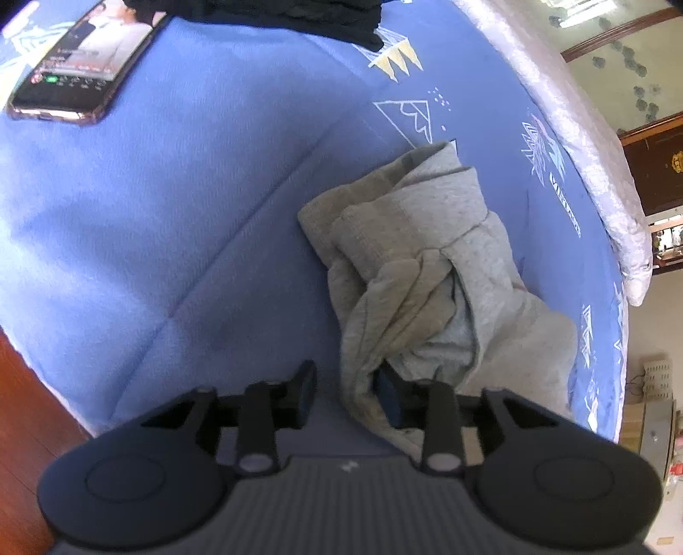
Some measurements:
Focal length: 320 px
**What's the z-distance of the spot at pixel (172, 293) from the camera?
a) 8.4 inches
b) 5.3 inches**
b)

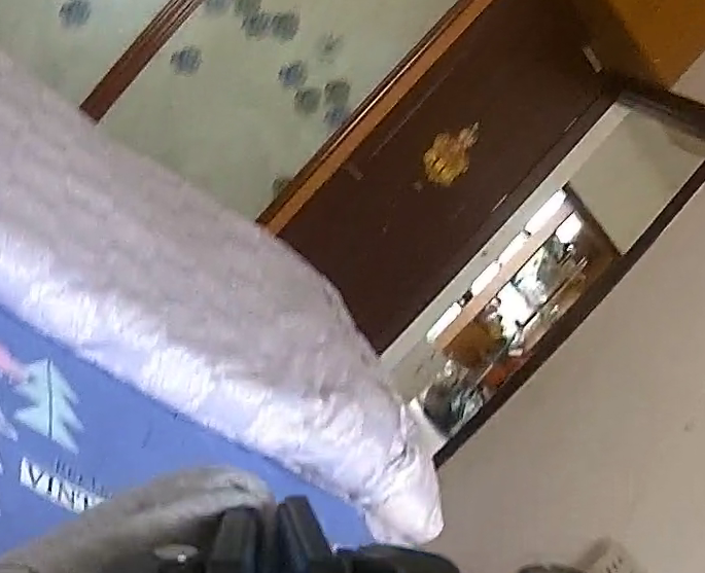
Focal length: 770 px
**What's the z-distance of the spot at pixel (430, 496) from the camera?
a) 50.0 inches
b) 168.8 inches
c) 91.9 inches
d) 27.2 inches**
a)

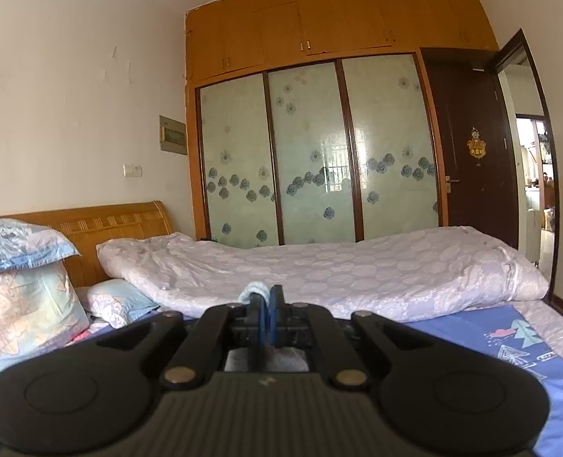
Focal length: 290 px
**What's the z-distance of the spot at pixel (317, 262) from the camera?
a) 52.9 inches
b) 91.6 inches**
a)

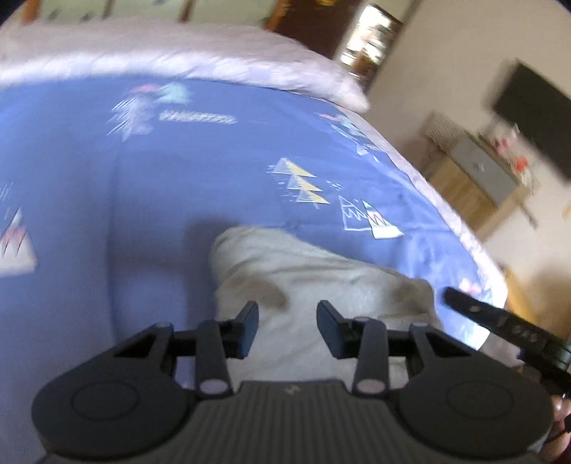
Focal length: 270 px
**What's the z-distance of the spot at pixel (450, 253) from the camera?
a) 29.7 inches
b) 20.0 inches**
b)

